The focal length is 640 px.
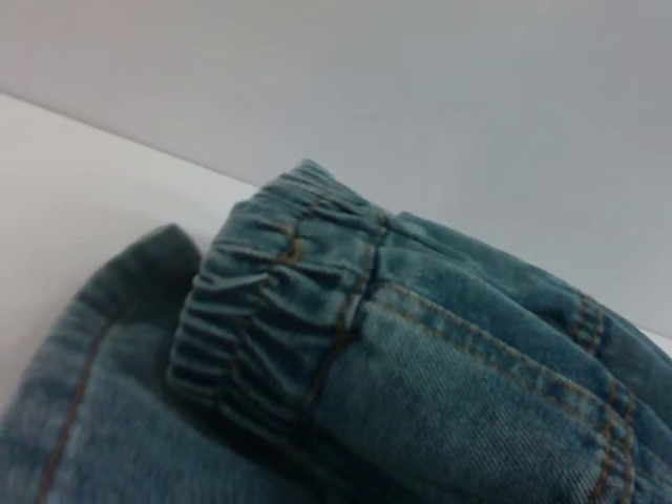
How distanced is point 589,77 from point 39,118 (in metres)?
0.288

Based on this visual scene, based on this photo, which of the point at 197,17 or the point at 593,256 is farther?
the point at 593,256

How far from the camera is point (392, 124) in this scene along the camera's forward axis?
35.4 cm

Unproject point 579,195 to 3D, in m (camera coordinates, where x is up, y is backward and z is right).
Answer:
(0.037, -0.398, 0.154)

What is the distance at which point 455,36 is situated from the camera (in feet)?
1.076

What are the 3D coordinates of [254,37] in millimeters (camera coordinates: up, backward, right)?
(108, -318, -37)

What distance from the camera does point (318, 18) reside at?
0.316 m

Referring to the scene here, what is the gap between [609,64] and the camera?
346mm

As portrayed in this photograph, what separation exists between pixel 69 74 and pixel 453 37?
7.61 inches

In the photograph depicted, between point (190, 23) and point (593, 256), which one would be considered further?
point (593, 256)

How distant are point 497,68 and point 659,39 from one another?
0.085m

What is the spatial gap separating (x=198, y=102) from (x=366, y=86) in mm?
89

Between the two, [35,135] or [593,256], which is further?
[593,256]

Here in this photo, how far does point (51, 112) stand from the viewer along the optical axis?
333mm

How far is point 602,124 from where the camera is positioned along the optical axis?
368 mm

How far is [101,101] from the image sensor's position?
33.1 cm

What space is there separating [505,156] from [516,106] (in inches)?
1.23

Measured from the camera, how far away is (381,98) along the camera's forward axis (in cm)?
34.4

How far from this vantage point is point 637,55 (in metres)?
0.343

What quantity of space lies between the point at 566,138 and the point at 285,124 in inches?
6.41

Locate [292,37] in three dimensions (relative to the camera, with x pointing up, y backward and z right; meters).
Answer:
(0.109, -0.320, -0.018)
